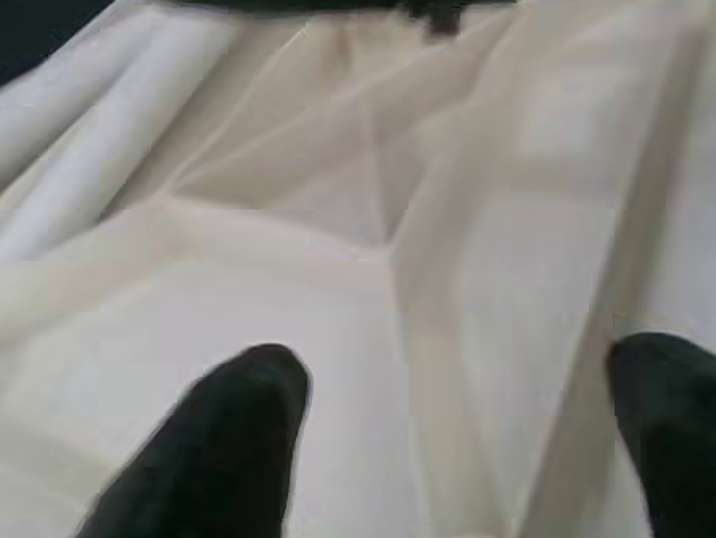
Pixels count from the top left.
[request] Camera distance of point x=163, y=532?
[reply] approx. 6.2 cm
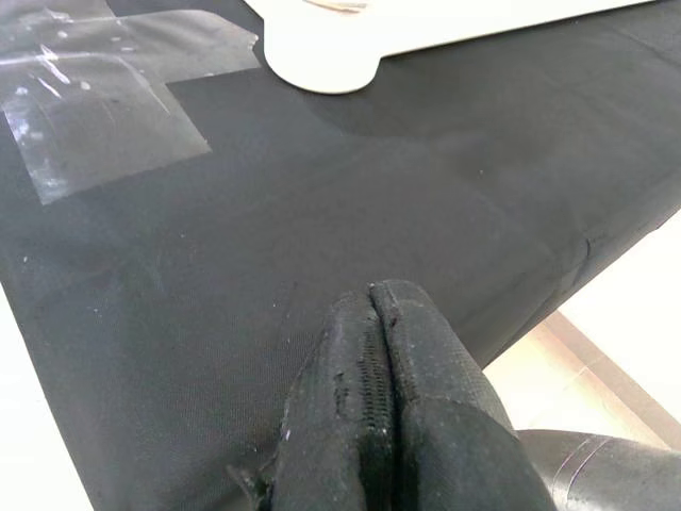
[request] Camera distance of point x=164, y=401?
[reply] approx. 12.3 cm
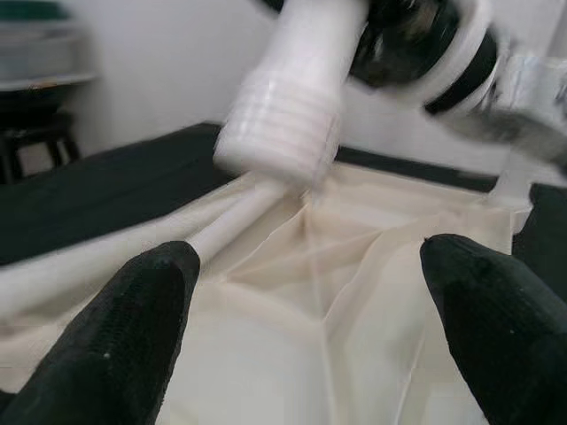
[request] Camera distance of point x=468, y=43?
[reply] approx. 16.2 cm
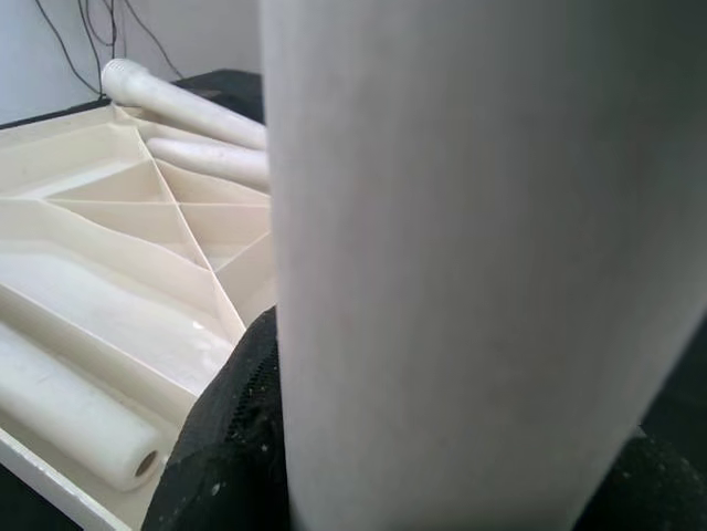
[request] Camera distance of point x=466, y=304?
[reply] approx. 4.7 cm
